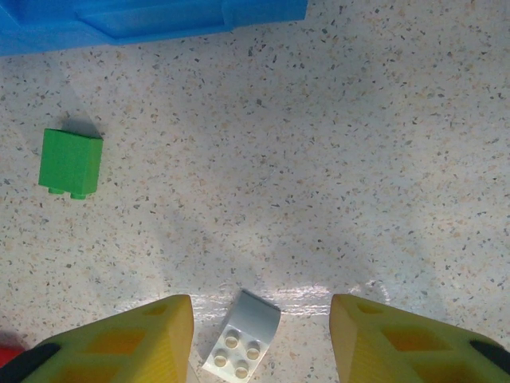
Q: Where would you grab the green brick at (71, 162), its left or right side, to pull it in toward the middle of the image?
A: Right.
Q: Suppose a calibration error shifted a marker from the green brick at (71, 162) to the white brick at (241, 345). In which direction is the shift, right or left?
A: Right.
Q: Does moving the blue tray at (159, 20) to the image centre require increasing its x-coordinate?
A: Yes.
